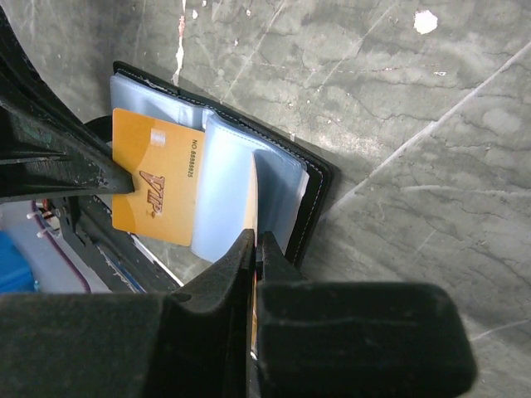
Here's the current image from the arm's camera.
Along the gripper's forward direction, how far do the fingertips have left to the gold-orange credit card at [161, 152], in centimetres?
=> About 5.7 cm.
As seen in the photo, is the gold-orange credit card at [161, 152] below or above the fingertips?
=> Above.
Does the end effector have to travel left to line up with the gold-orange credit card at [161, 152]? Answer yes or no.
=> Yes.
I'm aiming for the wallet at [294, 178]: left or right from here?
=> Right.
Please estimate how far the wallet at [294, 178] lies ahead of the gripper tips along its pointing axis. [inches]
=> About 0.8 in.
